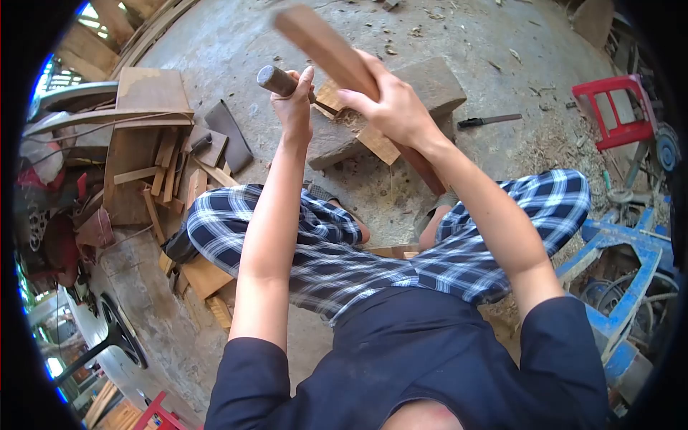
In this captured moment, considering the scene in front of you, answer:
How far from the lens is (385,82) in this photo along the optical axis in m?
0.225

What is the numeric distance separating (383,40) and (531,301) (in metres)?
0.814

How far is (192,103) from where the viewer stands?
665 millimetres

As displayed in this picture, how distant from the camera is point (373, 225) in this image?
0.675 m

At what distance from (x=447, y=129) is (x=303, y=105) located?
0.499m

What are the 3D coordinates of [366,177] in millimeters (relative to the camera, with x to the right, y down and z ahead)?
(47, -118, 658)

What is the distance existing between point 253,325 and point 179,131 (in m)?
0.848

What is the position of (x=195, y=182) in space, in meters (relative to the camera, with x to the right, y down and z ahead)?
(-0.554, -0.122, 0.637)

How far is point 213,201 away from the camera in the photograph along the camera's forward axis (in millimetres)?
310

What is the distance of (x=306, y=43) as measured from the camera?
0.697 ft

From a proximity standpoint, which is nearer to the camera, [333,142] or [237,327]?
[237,327]

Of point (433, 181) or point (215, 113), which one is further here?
point (215, 113)

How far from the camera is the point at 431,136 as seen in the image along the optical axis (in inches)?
8.74

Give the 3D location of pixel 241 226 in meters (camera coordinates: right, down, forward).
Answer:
(-0.172, 0.015, 0.317)

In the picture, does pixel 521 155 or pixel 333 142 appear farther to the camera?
pixel 521 155

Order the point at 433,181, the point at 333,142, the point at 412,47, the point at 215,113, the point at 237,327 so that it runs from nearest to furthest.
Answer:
the point at 237,327, the point at 433,181, the point at 333,142, the point at 412,47, the point at 215,113

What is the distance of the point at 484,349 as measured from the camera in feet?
0.489

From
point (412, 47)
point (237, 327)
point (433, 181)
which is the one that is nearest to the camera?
point (237, 327)

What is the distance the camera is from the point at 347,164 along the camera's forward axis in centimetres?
65.4

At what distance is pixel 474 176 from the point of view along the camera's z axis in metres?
0.217

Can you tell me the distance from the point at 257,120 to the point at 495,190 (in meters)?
0.729

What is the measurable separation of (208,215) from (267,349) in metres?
0.225

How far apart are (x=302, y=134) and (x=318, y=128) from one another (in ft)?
0.705
